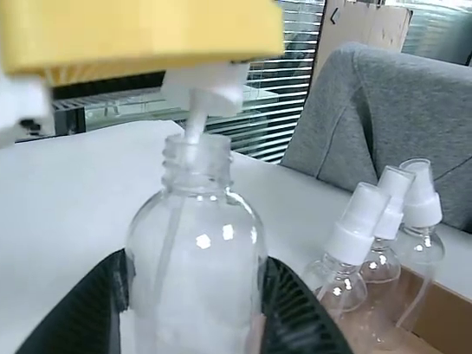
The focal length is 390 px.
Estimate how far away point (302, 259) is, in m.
0.412
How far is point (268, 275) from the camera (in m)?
0.125
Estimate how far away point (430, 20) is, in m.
1.391
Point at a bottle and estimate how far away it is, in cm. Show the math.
Pixel: (196, 248)
Edges: (129, 279), (261, 271)
Apparent size = √((261 - 129)² + (279 - 271)²) = 132 px
Actual size ≈ 4.3 cm
Distance from the camera = focal length × actual size / apparent size = 390 × 4.3 / 132 = 12.7 cm
